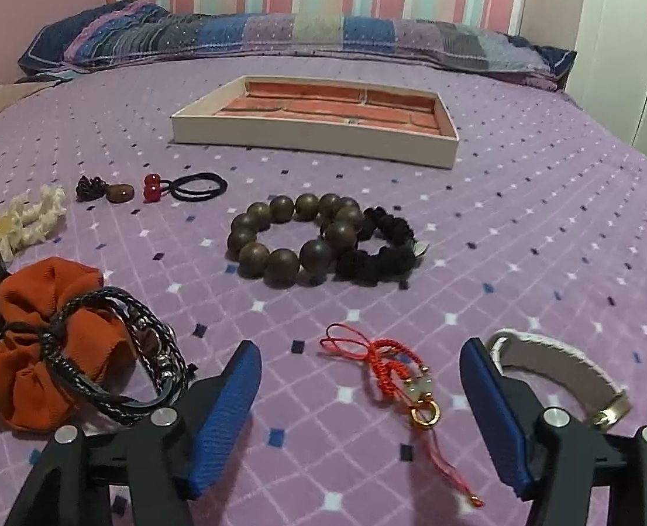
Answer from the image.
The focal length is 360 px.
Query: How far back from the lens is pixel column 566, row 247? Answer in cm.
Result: It's 25.1 cm away.
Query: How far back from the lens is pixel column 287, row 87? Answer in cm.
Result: It's 55.4 cm away.
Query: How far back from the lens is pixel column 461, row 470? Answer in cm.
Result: It's 12.1 cm away.
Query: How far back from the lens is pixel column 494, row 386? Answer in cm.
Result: It's 7.8 cm away.
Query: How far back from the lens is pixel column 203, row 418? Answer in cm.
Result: It's 7.3 cm away.
